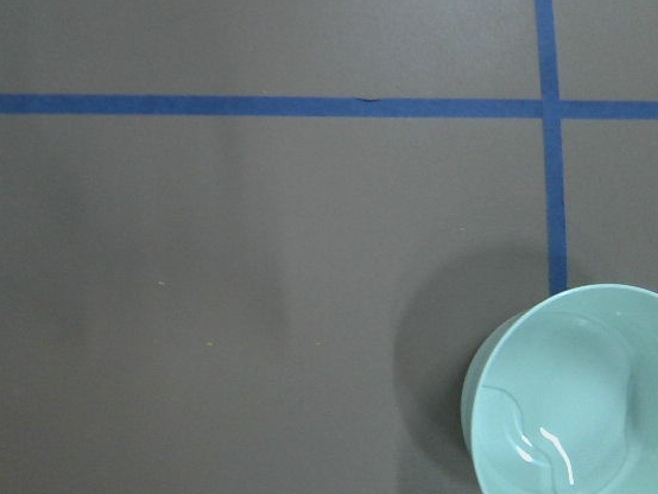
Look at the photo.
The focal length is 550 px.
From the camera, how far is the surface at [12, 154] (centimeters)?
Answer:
25.9 cm
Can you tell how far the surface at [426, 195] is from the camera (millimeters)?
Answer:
280 mm
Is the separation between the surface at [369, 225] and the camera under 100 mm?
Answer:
no
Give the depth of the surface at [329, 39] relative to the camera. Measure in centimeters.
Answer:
27.9 cm
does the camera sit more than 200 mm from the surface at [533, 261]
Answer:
yes
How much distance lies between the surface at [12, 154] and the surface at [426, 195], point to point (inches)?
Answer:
8.0 in
